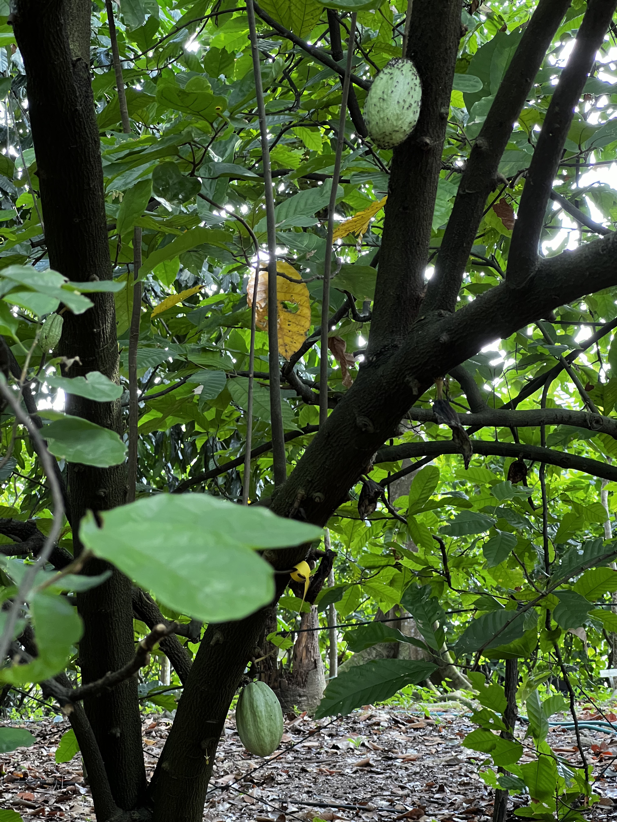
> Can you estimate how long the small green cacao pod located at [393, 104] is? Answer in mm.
129 mm.
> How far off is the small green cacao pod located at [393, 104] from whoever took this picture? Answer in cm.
140.8 cm.
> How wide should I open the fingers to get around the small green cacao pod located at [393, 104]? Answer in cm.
7.5 cm.
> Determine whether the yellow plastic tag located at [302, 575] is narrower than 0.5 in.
Nope.
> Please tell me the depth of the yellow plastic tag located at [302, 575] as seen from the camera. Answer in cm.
146.0 cm.
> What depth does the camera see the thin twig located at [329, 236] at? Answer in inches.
59.7 in.
